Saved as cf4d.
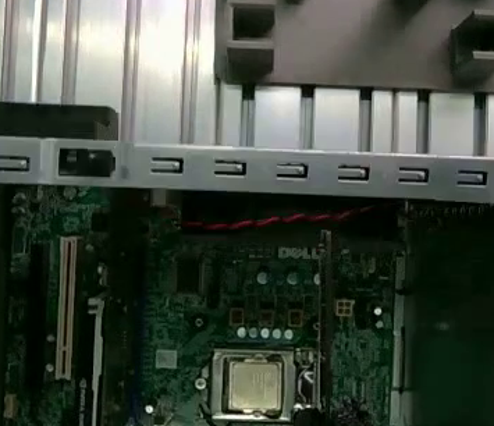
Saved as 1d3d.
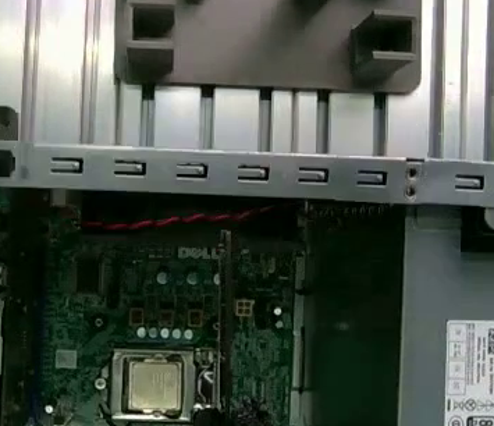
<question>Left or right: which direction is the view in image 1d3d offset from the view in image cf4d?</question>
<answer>Right</answer>
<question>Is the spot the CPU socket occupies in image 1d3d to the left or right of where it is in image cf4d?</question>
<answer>Left</answer>
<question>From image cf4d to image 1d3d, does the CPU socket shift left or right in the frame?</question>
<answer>Left</answer>
